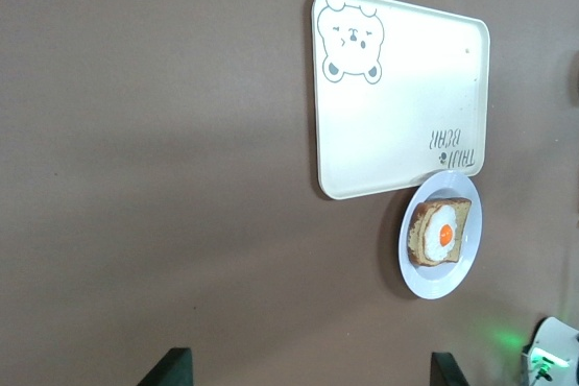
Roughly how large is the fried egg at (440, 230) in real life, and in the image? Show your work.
True size ≈ 8.7 cm
Edge pixels: (440, 208), (440, 260)
Size in the image = 260 - 208 = 52 px
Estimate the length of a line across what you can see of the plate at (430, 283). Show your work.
True size ≈ 21.9 cm
Edge pixels: (419, 297), (460, 173)
Size in the image = sqrt((460 - 419)^2 + (297 - 173)^2) = 131 px
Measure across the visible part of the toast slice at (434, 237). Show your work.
True size ≈ 10.6 cm
Edge pixels: (429, 265), (443, 199)
Size in the image = sqrt((443 - 429)^2 + (265 - 199)^2) = 67 px
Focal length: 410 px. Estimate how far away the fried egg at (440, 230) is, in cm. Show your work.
Distance = focal length * true size / size in the image = 410 * 8.7 / 52 = 68.6 cm
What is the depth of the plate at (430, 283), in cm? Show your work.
Distance = focal length * true size / size in the image = 410 * 21.9 / 131 = 68.5 cm
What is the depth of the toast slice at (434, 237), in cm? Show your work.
Distance = focal length * true size / size in the image = 410 * 10.6 / 67 = 64.9 cm
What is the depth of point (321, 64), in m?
0.512
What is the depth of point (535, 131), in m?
0.880
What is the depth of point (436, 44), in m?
0.637
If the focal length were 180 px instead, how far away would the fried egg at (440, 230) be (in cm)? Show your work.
Distance = focal length * true size / size in the image = 180 * 8.7 / 52 = 30.1 cm
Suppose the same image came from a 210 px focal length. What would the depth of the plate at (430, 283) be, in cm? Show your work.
Distance = focal length * true size / size in the image = 210 * 21.9 / 131 = 35.1 cm
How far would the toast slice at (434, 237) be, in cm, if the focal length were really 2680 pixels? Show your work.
Distance = focal length * true size / size in the image = 2680 * 10.6 / 67 = 424.0 cm
